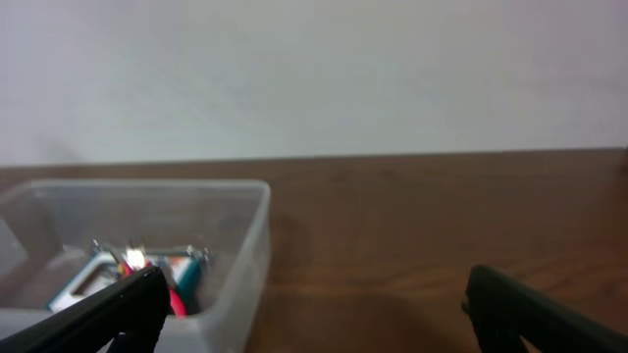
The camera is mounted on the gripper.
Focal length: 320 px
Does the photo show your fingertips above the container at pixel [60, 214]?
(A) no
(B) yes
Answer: (A)
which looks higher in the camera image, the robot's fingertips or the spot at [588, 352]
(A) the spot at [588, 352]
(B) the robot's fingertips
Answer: (B)
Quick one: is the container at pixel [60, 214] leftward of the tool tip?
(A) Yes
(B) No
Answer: (A)
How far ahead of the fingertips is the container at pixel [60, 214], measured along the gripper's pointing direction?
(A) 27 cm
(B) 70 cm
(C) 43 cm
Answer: (A)
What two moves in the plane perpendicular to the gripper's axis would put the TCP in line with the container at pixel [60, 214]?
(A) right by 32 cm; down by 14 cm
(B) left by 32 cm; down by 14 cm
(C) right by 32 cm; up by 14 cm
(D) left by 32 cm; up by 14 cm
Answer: (B)
